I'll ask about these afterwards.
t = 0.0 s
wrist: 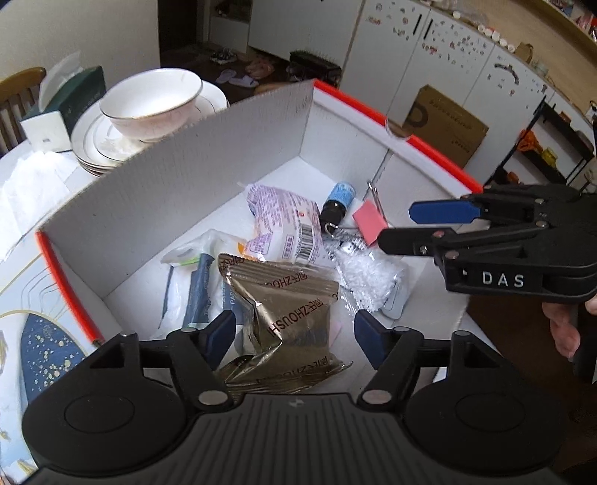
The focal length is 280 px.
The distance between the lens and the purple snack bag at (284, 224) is 20.7 centimetres.
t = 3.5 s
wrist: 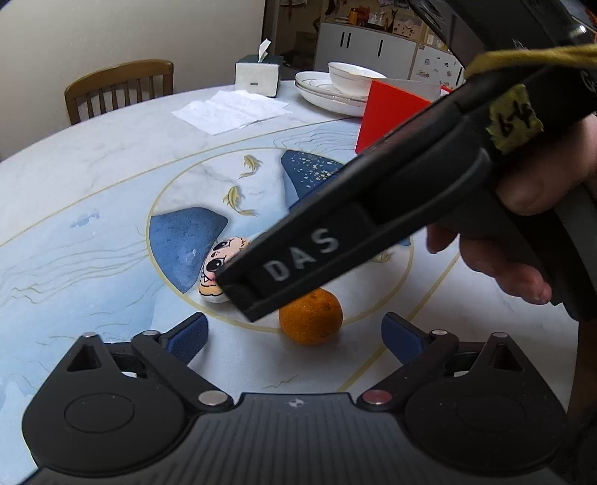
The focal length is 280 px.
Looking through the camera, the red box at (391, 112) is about 29.5 centimetres away.
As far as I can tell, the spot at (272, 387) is 14.5 centimetres from the camera.
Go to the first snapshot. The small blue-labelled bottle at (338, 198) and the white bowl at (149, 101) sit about 24.7 centimetres from each other.
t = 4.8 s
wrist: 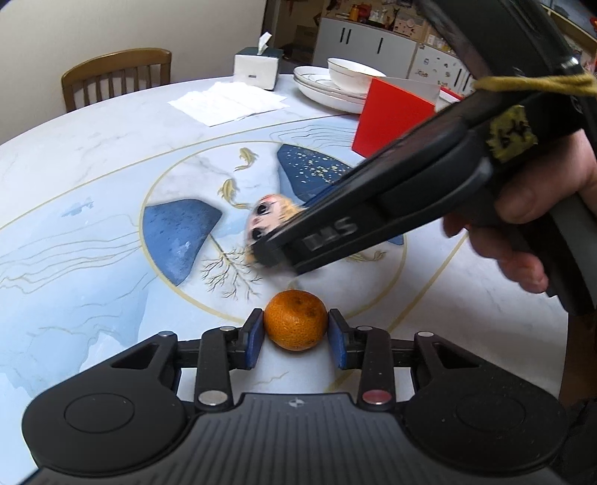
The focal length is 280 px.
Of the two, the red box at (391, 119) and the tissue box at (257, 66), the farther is the tissue box.
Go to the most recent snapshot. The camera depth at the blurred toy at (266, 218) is 18.5 centimetres.
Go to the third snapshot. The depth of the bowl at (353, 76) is 41.1 centimetres.
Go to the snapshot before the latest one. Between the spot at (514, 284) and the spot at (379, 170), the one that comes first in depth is the spot at (379, 170).
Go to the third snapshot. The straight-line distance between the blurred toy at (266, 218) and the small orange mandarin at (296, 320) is 7.6 centimetres.
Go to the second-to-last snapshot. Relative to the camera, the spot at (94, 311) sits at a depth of 15.7 centimetres.
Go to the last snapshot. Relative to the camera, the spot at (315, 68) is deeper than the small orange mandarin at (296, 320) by 38.2 centimetres.
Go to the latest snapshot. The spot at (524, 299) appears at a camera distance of 22.7 centimetres.
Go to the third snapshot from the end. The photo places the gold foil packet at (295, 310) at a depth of 16.7 centimetres.
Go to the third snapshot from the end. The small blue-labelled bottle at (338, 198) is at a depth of 27.8 centimetres.
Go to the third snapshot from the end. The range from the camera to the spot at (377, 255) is 23.0 centimetres.
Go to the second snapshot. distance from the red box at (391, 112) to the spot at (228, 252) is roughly 25.9 centimetres
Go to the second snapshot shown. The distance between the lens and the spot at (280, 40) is 243.4 centimetres.
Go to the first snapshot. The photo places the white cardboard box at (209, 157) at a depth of 21.6 centimetres.
